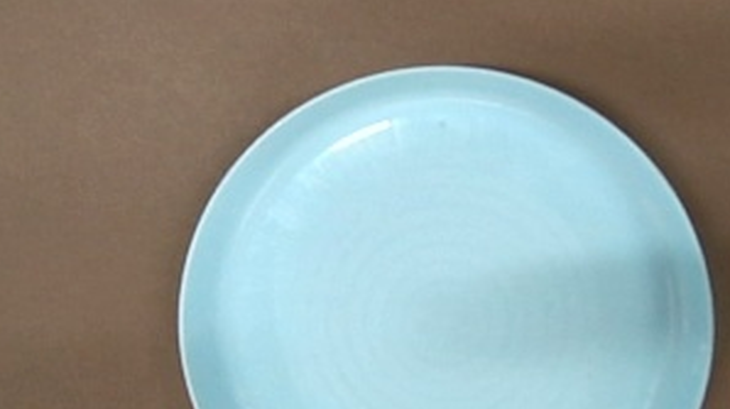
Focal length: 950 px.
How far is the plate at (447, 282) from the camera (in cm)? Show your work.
Real size ≈ 18.1 cm
Edges: (200, 224), (711, 349)
Apparent size = √((711 - 200)² + (349 - 224)²) = 526 px
Depth = focal length · real size / apparent size = 950 · 18.1 / 526 = 32.7 cm
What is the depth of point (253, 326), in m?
0.340
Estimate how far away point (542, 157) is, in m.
0.328
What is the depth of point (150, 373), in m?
0.351
